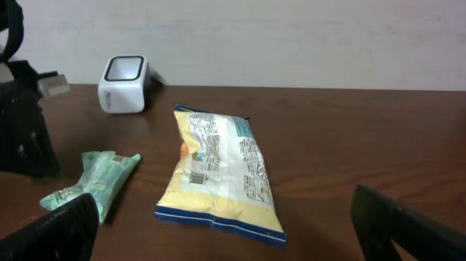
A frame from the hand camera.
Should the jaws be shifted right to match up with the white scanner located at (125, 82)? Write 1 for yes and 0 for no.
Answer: 0
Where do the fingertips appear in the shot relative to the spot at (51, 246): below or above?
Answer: above
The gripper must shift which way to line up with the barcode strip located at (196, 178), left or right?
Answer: left
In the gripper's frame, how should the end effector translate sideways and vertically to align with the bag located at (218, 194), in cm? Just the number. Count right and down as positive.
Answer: (-0.1, 9.7)
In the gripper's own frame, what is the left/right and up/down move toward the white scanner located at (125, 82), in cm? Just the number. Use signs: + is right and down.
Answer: (-18.4, 5.6)
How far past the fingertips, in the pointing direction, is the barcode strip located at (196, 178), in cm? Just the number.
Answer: 14.4
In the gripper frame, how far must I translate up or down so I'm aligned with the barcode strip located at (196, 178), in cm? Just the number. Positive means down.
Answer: 9.3
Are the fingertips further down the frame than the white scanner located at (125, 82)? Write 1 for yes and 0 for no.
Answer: 1
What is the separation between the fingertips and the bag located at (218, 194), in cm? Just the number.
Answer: 15.7
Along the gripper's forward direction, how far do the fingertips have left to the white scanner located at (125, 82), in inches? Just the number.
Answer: 15.6
